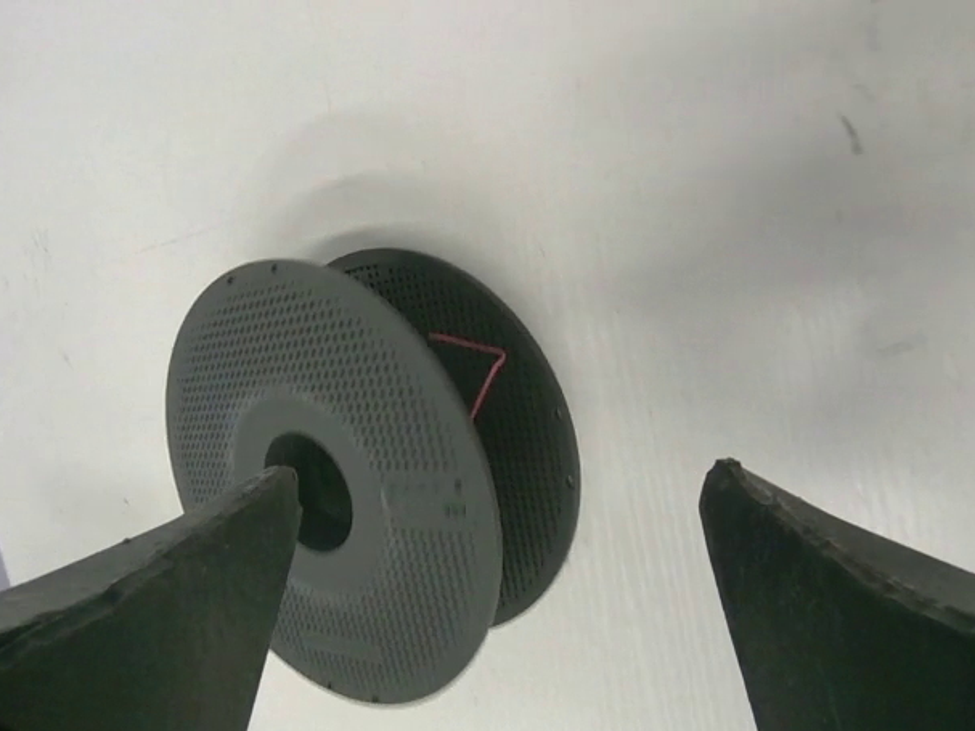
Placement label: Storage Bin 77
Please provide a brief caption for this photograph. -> Spool beside gripper fingers
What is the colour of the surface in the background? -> The surface is off-white.
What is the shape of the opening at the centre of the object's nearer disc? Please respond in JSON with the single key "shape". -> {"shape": "round"}
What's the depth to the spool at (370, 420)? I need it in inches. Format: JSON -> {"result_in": 10.5}
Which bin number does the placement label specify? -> Bin 77
